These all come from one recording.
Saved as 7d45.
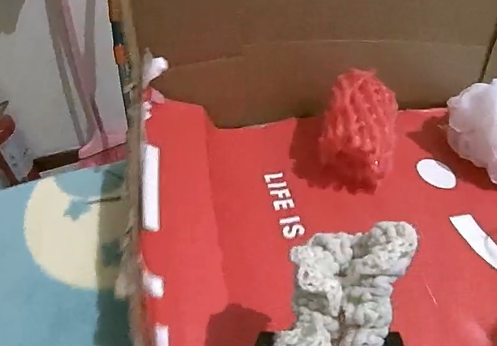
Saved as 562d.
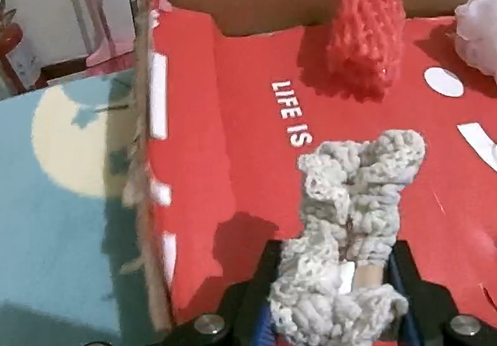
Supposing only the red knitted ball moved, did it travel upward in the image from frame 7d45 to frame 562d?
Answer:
yes
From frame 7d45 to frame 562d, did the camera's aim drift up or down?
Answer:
down
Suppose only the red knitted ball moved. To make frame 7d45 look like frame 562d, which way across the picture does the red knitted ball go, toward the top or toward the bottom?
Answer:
toward the top
